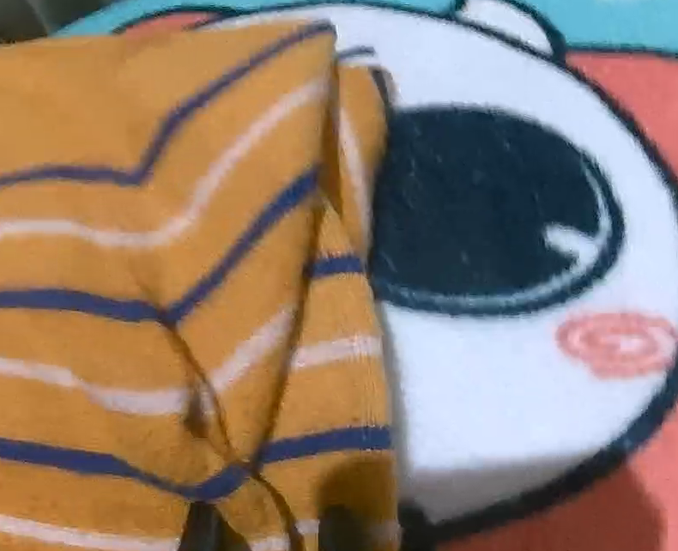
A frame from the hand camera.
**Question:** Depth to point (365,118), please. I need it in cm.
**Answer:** Maybe 17.3 centimeters.

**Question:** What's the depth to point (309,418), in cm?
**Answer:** About 12.6 centimeters from the camera.

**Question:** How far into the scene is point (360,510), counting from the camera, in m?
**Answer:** 0.118 meters, roughly.

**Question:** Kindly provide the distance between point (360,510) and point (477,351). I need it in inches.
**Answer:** Roughly 2.4 inches.

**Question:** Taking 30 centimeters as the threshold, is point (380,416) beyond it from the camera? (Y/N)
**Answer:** N

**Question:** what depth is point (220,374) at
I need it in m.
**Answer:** Depth: 0.127 meters.

